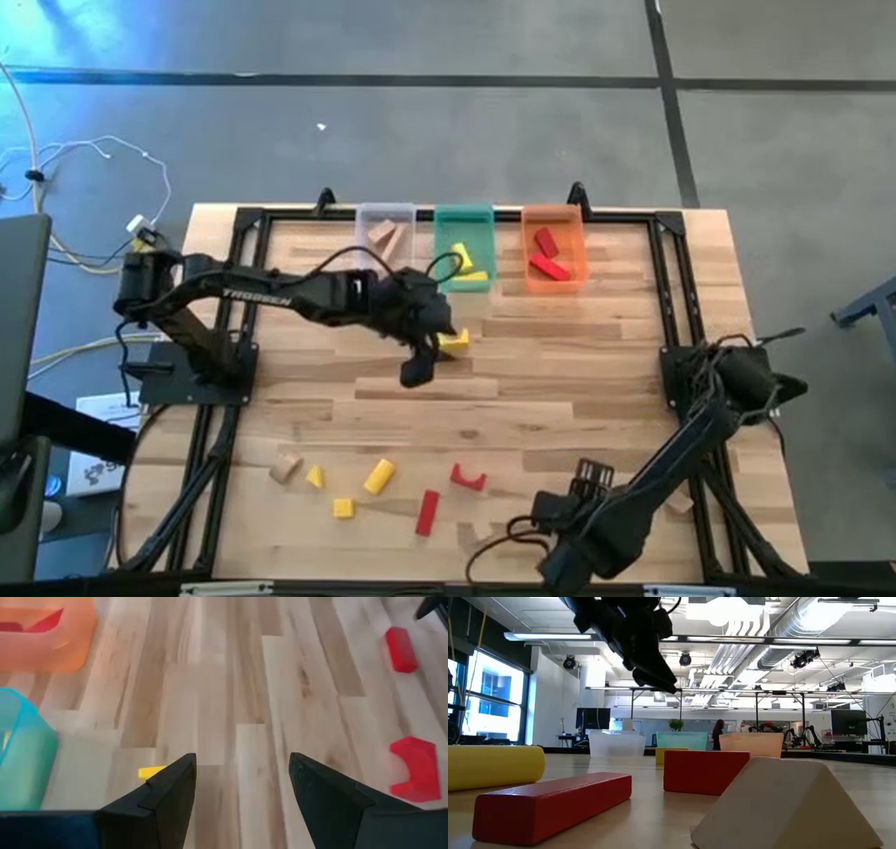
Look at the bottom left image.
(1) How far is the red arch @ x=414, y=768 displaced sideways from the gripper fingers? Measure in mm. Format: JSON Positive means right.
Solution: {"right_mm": 194}
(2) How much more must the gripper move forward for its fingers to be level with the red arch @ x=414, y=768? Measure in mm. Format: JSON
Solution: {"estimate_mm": 116}
